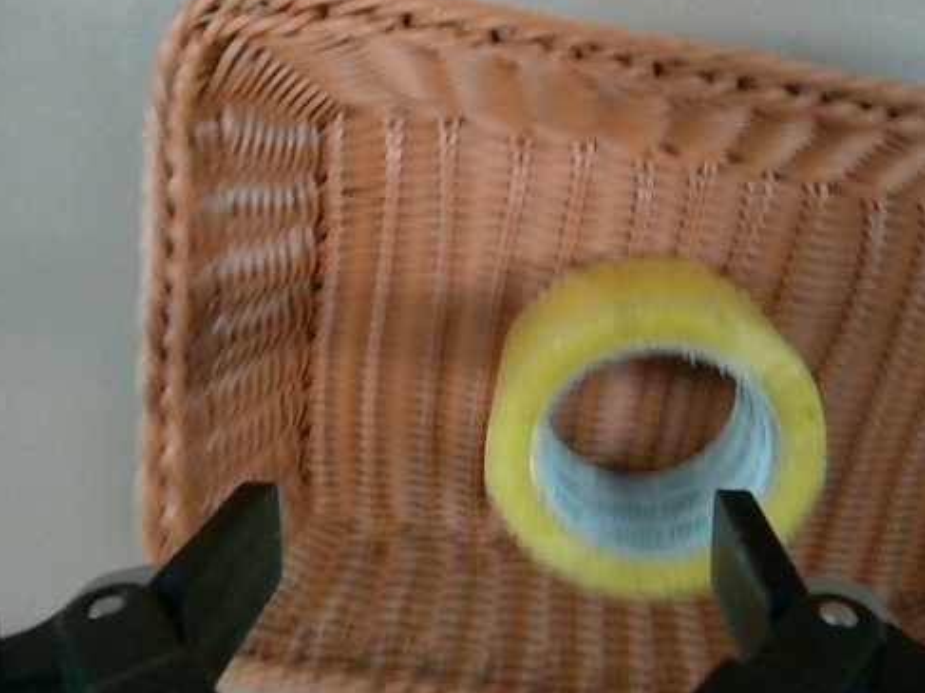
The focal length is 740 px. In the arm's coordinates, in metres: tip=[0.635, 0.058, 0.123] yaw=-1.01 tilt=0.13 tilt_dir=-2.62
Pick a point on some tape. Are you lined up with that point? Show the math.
Tape: at (661, 297)
Where the gripper would land: (512, 393)
Offset right in the picture: about 0.049 m
Offset up in the picture: about 0.029 m
Picture right, in the arm's axes = (cos(yaw), sin(yaw)) = (cos(-1.01), sin(-1.01)) = (0.532, -0.847)
Picture up, in the arm's axes = (-sin(yaw), cos(yaw)) = (0.847, 0.532)
Move = offset right * picture right + offset up * picture up = 0.049 * (0.532, -0.847) + 0.029 * (0.847, 0.532) = (0.051, -0.026) m
New position = tip + move = (0.635, 0.058) + (0.051, -0.026) = (0.686, 0.032) m
Distance to move = sqrt(0.051^2 + (-0.026)^2) = 0.057 m
Lined up (within 0.02 m)? 0.057 >= 0.02, so no
